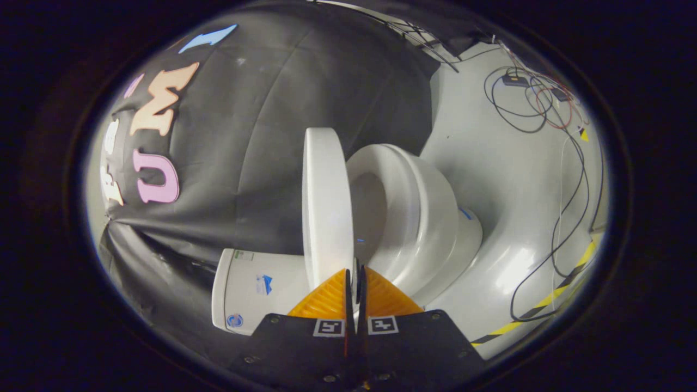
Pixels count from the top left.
what is distance of the tank seen at (x=256, y=291) to the camera
In cm, please.
=> I'd say 37.7 centimeters.
10 centimeters: is the bowl seen at (x=441, y=247) farther than that from the camera? (Y/N)
=> Y
Of the point at (x=398, y=307) and the point at (x=420, y=277), which one is farther from the camera?
=> The point at (x=420, y=277).
